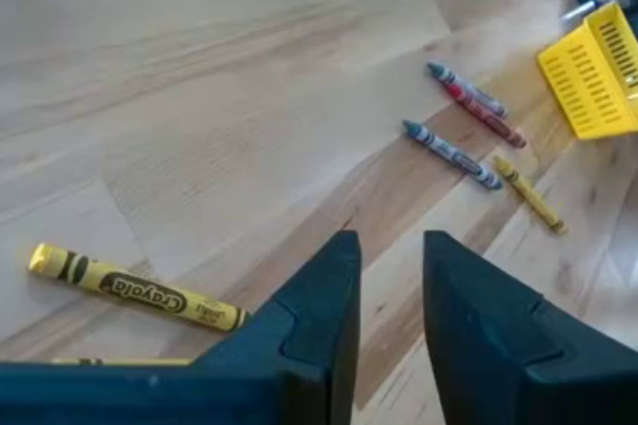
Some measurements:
the yellow bin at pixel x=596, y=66 forward offset from the gripper tips along the gripper's axis - 15 in
axial distance tip to the greyish crayon at pixel x=418, y=132 - 8 in
the red crayon at pixel x=471, y=105 forward separation from the gripper tips along the gripper's axis - 11 in
sideways move to the red crayon at pixel x=471, y=105 - right: 3 in
the yellow crayon at pixel x=58, y=263 in-plane gripper correction - left: 4 in, then down: 1 in
gripper lateral delta to the yellow bin - right: 8 in
L/R of the greyish crayon at pixel x=418, y=132 w.r.t. gripper - right
